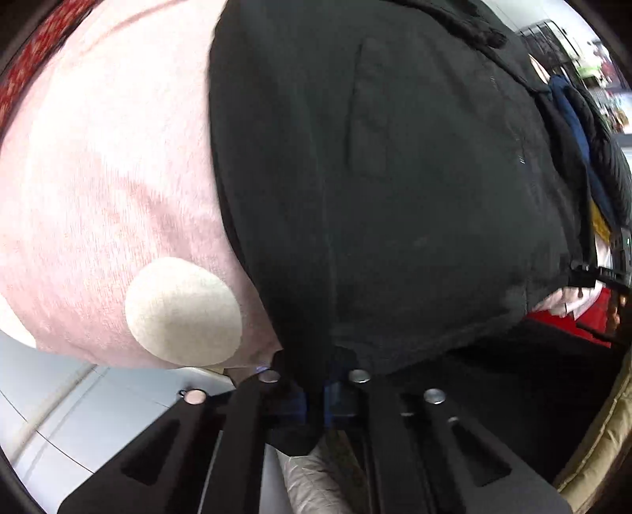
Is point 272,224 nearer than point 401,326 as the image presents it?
Yes

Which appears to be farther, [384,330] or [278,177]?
[384,330]

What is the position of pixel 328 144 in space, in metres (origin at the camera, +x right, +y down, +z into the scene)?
(0.005, -0.055, 0.100)

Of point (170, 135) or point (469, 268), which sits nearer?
point (170, 135)

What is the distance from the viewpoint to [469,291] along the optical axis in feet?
0.426

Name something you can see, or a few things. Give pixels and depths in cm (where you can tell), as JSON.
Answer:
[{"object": "black garment", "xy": [395, 178], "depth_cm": 11.1}, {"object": "pink blanket", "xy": [98, 178]}]

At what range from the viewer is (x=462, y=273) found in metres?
0.126

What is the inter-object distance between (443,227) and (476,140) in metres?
0.074

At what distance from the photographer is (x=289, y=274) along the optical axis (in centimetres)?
9.0

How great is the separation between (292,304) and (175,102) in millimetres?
119

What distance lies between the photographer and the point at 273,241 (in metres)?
0.088

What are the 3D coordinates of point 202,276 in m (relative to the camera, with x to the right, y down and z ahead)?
(-0.054, 0.005, 0.105)

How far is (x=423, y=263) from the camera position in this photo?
0.390 feet

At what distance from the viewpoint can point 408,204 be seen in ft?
0.376

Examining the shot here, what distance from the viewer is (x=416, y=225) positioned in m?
0.116

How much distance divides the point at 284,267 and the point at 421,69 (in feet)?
0.514

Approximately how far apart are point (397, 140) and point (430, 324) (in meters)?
0.105

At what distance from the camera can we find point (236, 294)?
0.110 m
